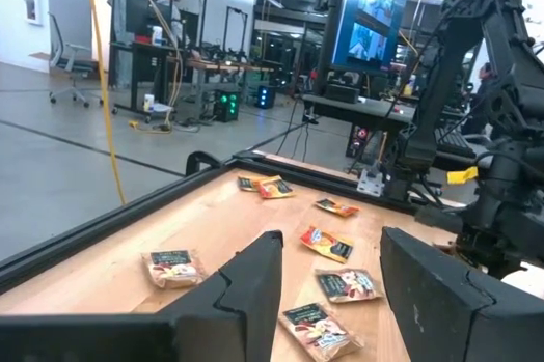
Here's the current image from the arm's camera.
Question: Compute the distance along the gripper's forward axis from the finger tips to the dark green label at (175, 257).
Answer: ~25.2cm

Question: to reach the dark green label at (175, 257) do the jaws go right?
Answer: no

